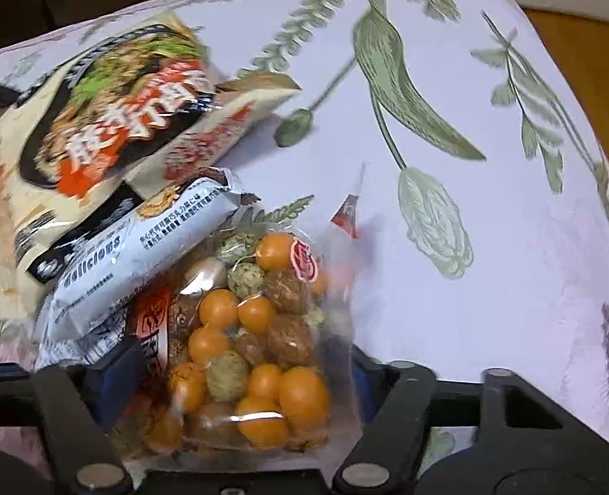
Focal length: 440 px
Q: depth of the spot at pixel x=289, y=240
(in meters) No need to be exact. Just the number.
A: 0.17
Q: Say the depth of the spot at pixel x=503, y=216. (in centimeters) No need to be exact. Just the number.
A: 20
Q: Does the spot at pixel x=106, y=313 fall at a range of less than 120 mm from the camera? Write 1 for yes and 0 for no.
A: 0
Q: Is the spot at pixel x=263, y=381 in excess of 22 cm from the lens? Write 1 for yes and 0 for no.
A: 0
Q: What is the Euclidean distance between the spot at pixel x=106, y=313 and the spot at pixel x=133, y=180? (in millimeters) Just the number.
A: 63
